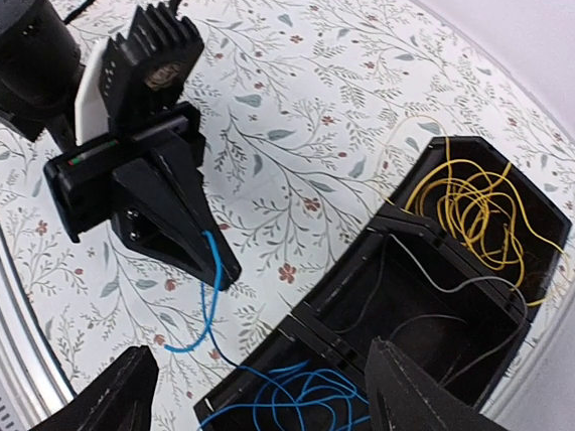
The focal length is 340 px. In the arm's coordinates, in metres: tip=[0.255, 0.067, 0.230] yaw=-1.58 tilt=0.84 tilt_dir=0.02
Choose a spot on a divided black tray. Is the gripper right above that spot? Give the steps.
Divided black tray: pixel (441, 344)
Where the gripper would land: (266, 338)
Error right in the picture ≈ 0.172 m
Error up in the picture ≈ -0.025 m
Picture right, in the arm's axes = (cos(yaw), sin(yaw)) = (cos(-1.58), sin(-1.58)) = (-0.009, -1.000)
Picture up, in the arm's axes = (-sin(yaw), cos(yaw)) = (1.000, -0.009)
Move = error right × picture right + error up × picture up = 0.172 × (-0.009, -1.000) + (-0.025) × (1.000, -0.009) = (-0.027, -0.172) m
New position = tip + move = (0.255, 0.067) + (-0.027, -0.172) = (0.228, -0.105) m
Distance to move = √((-0.027)² + (-0.172)²) = 0.174 m
Lined up (within 0.02 m)? 0.174 ≥ 0.02, so no
